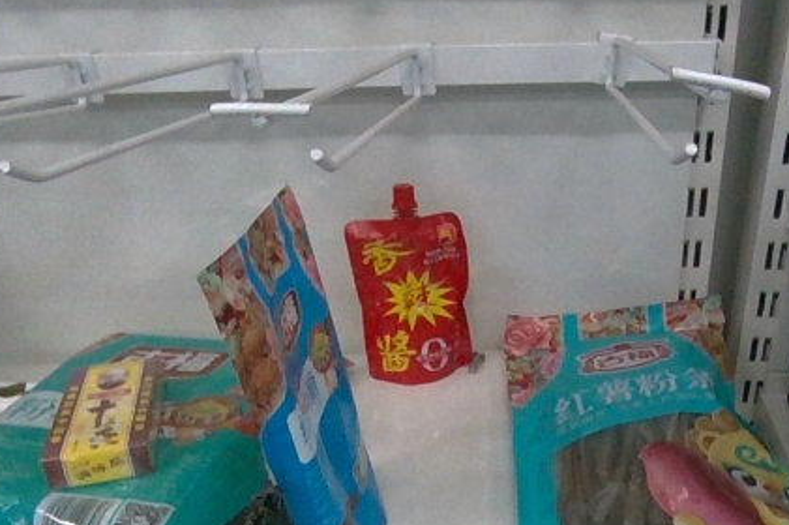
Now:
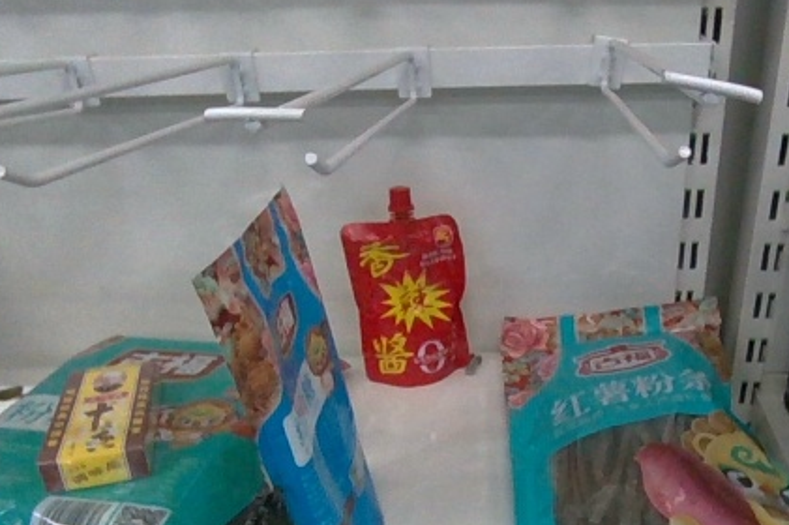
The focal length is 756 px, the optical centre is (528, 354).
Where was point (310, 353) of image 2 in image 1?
[313, 350]
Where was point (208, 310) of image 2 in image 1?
[213, 306]
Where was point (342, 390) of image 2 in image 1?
[345, 388]
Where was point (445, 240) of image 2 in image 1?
[448, 238]
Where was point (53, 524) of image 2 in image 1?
[56, 520]
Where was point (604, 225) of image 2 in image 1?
[608, 224]
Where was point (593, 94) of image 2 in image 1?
[597, 92]
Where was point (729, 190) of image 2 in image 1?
[733, 188]
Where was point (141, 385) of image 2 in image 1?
[144, 382]
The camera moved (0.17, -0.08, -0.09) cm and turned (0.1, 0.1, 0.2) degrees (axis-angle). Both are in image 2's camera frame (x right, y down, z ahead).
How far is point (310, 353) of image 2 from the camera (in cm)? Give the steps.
Same point in image 1: (313, 350)
Lens distortion: small
With the camera's turn undone = (313, 350) rotated by (-0.1, -0.1, -0.2) degrees = (312, 352)
Disparity in x = 312 - 310 = 2 px, too small to triangulate
Depth ~ 44.6 cm
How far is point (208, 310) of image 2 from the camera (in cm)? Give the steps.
Same point in image 1: (213, 306)
Lens distortion: small
With the camera's turn undone = (213, 306) rotated by (-0.1, -0.1, -0.2) degrees = (211, 308)
Disparity in x = 211 - 208 = 3 px, too small to triangulate
Depth ~ 33.7 cm
